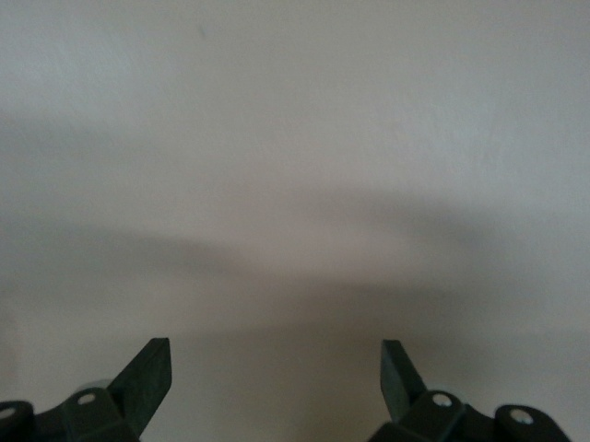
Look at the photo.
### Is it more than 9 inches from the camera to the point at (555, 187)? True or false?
True.

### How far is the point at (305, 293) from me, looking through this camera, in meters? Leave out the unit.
0.318

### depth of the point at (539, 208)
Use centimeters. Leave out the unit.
32.1

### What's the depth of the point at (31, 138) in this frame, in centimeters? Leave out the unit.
26.9

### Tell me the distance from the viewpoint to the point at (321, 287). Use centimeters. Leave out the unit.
31.9

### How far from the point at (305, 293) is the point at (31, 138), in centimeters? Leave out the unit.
24.9

